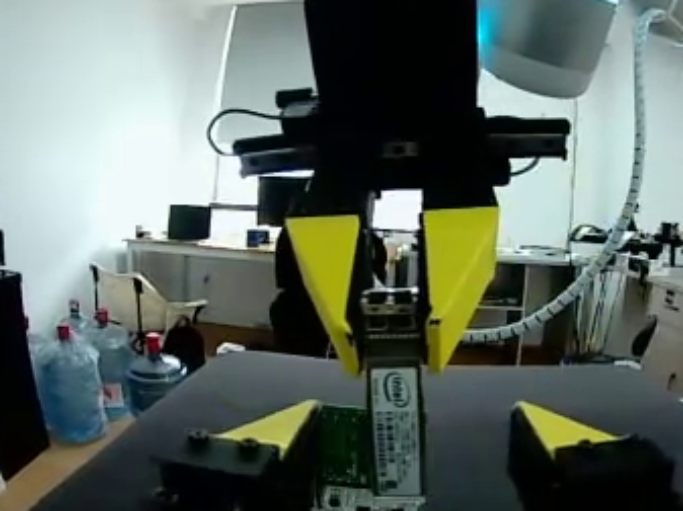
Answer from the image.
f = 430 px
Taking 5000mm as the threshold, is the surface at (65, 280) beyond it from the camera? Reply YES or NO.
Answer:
NO
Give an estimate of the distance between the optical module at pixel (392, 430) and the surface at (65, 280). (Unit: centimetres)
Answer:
Around 256.0cm.
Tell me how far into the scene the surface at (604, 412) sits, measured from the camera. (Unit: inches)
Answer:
Depth: 17.2in.
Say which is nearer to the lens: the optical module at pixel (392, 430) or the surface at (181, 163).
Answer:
I'd say the optical module at pixel (392, 430).
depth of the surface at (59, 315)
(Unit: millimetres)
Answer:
About 2025mm from the camera.
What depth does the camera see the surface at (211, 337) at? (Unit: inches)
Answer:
119.6in from the camera.
